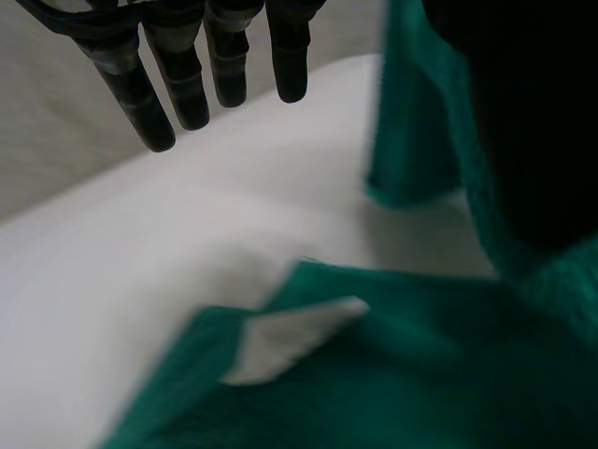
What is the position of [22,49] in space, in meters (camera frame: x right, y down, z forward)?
(-0.372, -0.239, 0.488)

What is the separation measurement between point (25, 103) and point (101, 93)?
0.101m

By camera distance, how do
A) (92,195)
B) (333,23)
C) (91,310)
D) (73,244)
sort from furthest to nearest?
(333,23) > (92,195) > (73,244) > (91,310)

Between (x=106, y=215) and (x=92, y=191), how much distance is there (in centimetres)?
12.3

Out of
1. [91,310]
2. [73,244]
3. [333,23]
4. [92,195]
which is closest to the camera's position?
[91,310]

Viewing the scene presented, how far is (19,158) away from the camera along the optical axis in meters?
0.506

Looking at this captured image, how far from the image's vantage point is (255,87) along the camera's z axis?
75.6 centimetres

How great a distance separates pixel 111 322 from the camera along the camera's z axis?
0.277 meters

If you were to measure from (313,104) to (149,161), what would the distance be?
0.293 m

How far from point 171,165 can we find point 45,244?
0.638 feet

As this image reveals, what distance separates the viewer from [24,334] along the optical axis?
286 millimetres

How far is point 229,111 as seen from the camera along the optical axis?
0.719 metres

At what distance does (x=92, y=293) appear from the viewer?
0.309 metres

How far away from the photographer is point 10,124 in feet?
1.618

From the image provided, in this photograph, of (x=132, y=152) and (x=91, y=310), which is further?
(x=132, y=152)

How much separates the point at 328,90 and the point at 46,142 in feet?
1.578

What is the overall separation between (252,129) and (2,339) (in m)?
0.424

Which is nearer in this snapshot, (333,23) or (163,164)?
(163,164)

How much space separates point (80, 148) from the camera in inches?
21.91

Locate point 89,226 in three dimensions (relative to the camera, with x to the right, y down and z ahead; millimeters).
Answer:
(-243, -1, 420)

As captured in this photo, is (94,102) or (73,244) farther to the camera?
(94,102)

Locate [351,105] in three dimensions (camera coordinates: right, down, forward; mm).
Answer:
(86, -202, 605)

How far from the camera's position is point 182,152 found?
0.576 m
